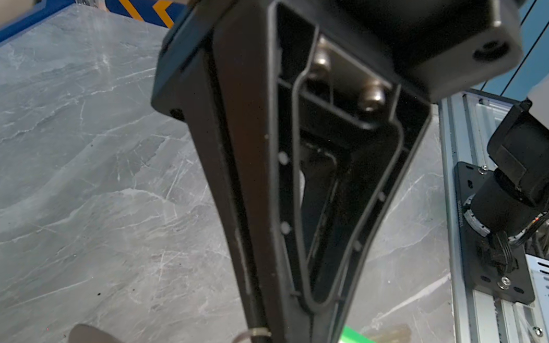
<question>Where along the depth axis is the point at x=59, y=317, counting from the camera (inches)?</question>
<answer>11.3 inches</answer>
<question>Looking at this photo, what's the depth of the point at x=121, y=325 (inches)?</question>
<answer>11.5 inches</answer>
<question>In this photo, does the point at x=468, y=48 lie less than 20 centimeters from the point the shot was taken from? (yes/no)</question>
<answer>Yes</answer>
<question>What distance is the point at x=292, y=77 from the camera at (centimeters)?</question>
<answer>8.1 centimeters</answer>
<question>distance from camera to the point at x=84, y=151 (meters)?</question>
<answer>0.429 meters</answer>
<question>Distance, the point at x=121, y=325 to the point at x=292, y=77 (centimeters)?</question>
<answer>28.9 centimeters</answer>
